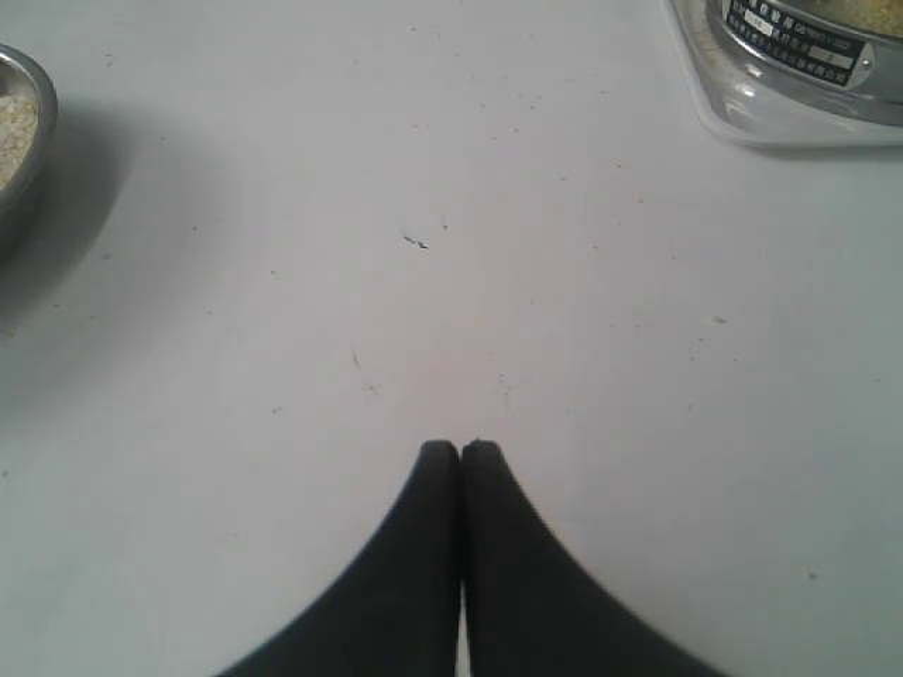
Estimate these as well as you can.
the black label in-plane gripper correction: Right: 0.180 meters / up: 0.068 meters
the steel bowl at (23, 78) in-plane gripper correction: Left: 0.218 meters / up: 0.056 meters
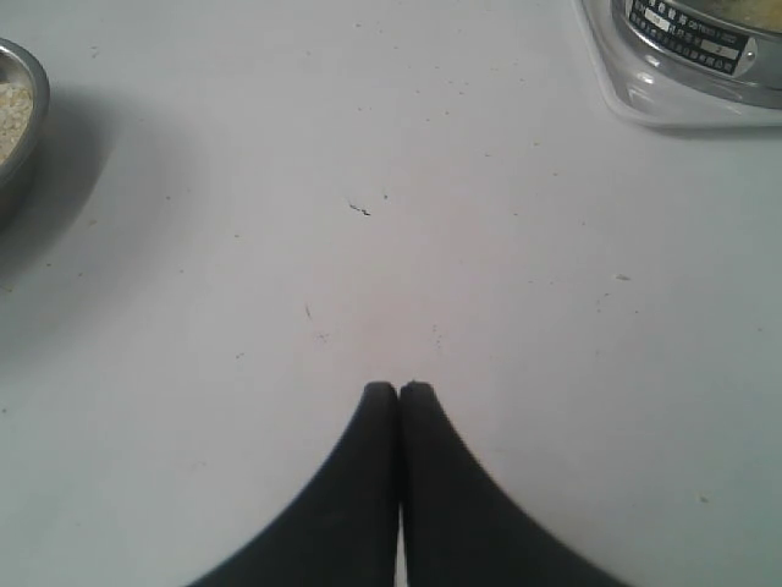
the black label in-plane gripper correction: Right: 0.180 meters / up: 0.068 meters
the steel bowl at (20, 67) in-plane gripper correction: Left: 0.218 meters / up: 0.056 meters
